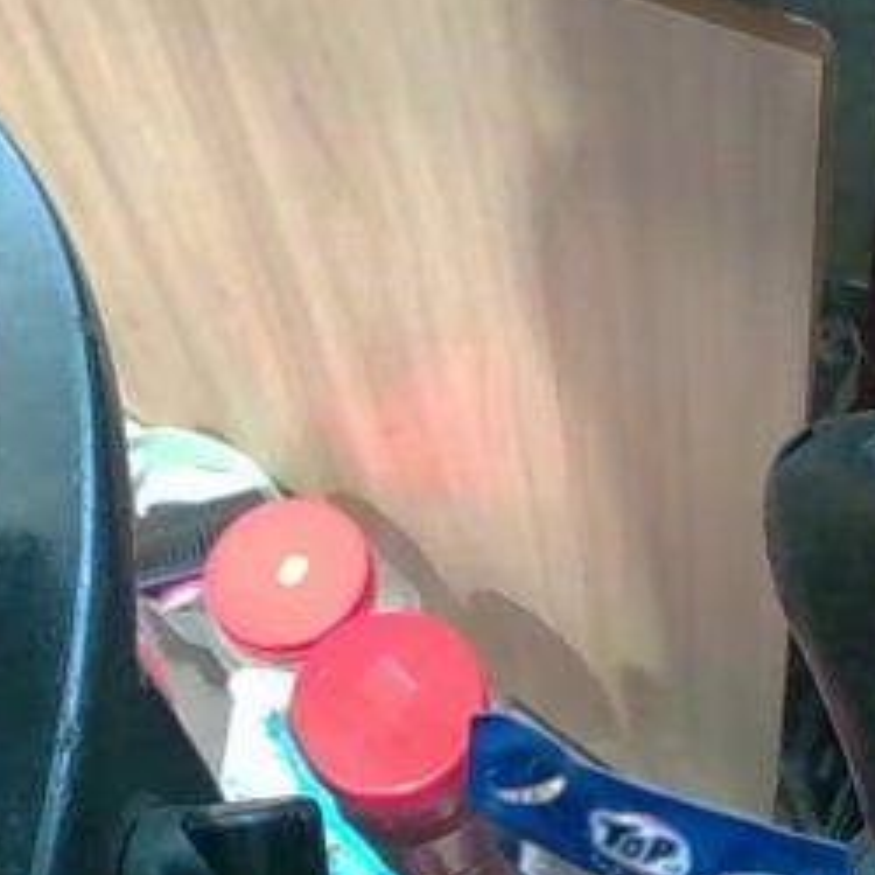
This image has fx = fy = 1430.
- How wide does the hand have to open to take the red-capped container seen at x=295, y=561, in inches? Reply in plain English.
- The width of the red-capped container seen at x=295, y=561 is 4.2in.
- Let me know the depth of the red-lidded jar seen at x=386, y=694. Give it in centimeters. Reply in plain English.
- Looking through the camera, the red-lidded jar seen at x=386, y=694 is about 81.7cm away.
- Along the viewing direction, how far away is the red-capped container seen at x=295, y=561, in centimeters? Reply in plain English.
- In camera coordinates, the red-capped container seen at x=295, y=561 has a depth of 88.2cm.
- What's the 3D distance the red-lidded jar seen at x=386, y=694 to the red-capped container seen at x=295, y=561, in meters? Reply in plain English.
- The direct distance between the red-lidded jar seen at x=386, y=694 and the red-capped container seen at x=295, y=561 works out to 0.105m.
